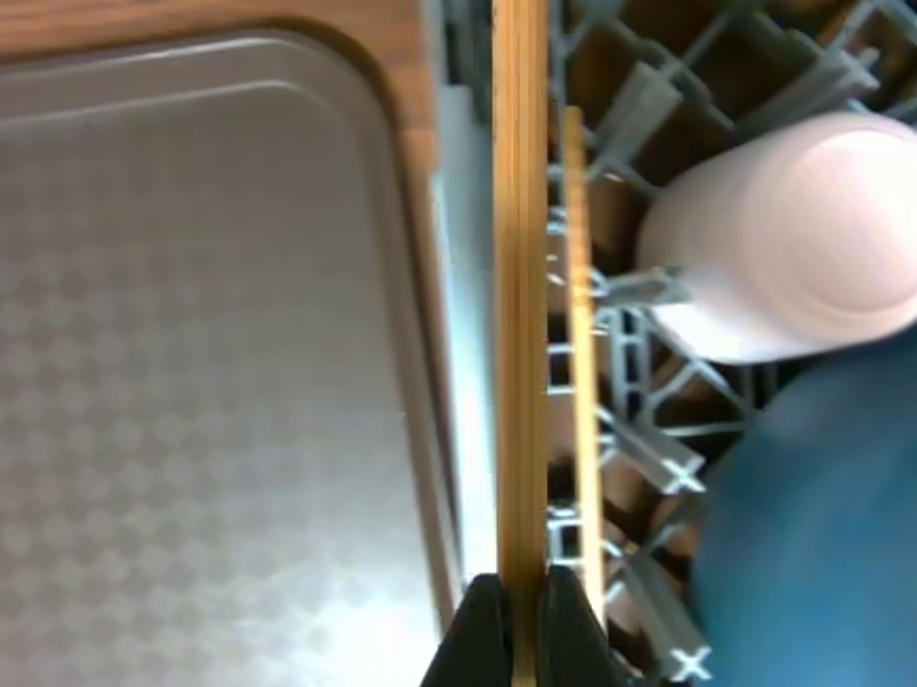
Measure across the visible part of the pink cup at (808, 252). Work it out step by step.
Actual size ≈ 5.7 cm
Endpoints: (769, 134), (840, 348)
Size in the image = √((840 − 769)² + (348 − 134)²) = 225 px
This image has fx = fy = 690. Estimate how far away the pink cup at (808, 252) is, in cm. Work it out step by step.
Distance from the camera = focal length × actual size / size in the image = 690 × 5.7 / 225 = 17.5 cm
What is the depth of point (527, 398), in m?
0.090
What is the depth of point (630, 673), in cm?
28.6
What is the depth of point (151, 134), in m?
0.266
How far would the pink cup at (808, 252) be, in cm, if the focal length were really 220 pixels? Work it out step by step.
Distance from the camera = focal length × actual size / size in the image = 220 × 5.7 / 225 = 5.6 cm
